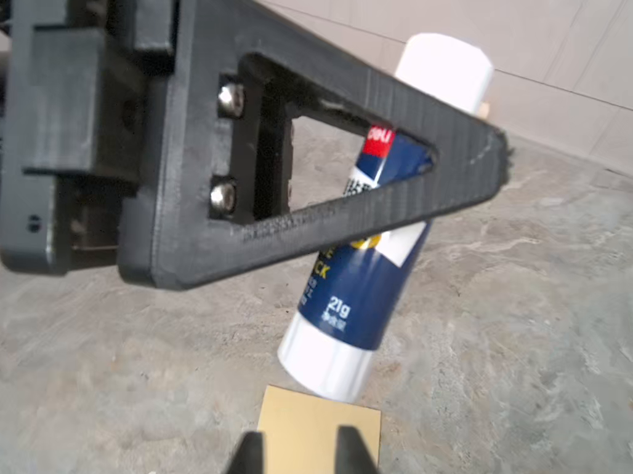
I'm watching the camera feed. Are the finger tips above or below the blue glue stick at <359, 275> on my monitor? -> below
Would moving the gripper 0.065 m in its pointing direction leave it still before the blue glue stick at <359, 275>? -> no
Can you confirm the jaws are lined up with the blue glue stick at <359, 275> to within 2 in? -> yes
